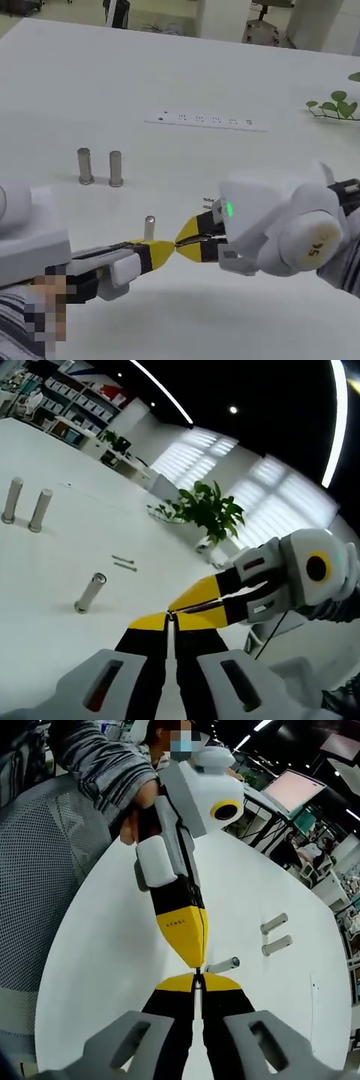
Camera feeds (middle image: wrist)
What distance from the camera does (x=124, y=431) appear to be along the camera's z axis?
397.4cm

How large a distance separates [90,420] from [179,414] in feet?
8.804

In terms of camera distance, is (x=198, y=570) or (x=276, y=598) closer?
(x=276, y=598)

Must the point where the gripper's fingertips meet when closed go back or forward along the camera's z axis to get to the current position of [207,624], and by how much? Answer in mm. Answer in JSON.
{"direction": "back", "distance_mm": 29}

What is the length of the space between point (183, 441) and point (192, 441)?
304mm

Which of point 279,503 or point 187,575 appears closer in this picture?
point 187,575

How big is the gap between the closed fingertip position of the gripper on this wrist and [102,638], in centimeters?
10.2

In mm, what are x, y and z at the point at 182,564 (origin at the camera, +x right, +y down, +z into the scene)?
(10, 84, 546)

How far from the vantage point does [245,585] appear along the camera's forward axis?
0.448ft

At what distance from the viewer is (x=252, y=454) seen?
261.2 cm

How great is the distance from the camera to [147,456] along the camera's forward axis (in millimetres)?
4276

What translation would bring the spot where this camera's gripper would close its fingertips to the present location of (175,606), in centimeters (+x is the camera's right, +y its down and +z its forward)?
(0.3, -0.6, 1.1)

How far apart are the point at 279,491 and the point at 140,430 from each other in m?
4.598

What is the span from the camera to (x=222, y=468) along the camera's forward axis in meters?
2.875

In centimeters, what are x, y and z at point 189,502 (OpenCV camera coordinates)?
(5.2, -20.2, 83.4)

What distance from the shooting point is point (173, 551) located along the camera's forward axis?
577 millimetres

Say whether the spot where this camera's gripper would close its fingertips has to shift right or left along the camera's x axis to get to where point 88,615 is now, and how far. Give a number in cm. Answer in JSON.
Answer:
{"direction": "left", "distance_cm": 10.3}

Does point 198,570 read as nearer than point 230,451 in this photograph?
Yes

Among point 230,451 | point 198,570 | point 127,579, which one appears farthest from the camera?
point 230,451

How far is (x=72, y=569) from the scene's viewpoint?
185mm

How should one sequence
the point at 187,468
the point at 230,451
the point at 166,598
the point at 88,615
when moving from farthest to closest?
the point at 187,468
the point at 230,451
the point at 166,598
the point at 88,615

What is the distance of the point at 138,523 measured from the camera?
533 millimetres

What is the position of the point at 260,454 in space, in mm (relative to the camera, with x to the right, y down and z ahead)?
(1610, -1661, 2511)

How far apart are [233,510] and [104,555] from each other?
2.377ft

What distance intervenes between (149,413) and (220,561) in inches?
214.02

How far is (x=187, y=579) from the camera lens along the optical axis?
468 millimetres

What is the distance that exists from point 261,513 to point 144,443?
440.3cm
